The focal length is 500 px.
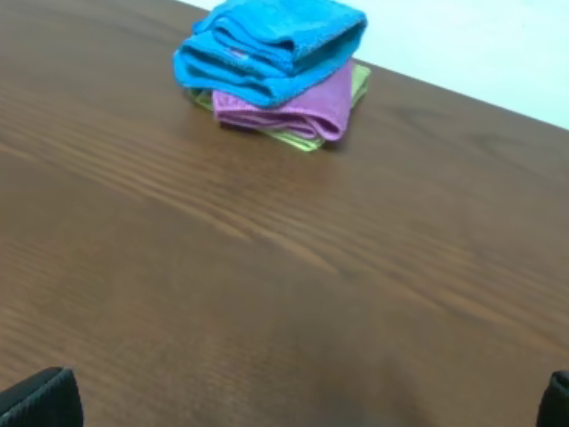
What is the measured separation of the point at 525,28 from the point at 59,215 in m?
0.52

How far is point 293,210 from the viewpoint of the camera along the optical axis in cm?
36.9

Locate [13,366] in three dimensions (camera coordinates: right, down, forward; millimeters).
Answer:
(-130, 73, 243)

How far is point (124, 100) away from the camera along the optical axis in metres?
0.44

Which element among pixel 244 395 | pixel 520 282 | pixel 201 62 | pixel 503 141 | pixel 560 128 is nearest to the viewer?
pixel 244 395

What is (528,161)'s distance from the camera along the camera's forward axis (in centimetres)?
49.4

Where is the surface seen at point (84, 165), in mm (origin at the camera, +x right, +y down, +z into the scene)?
(-143, -34, 365)

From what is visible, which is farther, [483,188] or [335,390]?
[483,188]

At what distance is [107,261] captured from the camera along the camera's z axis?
303 millimetres

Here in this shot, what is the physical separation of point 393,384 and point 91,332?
6.46 inches

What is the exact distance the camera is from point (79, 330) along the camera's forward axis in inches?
10.38

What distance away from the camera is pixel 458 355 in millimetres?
294

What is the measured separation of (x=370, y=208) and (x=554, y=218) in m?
0.17

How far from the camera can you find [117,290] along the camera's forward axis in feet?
0.94

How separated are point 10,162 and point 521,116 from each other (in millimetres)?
523

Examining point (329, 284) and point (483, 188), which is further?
point (483, 188)

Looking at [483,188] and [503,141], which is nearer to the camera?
[483,188]

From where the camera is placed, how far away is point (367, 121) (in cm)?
49.4

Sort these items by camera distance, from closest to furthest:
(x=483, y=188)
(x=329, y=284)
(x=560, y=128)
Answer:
1. (x=329, y=284)
2. (x=483, y=188)
3. (x=560, y=128)

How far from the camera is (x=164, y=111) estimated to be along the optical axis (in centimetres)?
43.8

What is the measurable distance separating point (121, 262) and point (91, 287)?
2.4 centimetres

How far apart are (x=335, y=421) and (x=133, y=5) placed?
53.9cm

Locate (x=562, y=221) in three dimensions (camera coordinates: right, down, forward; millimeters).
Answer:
(241, 7, 422)
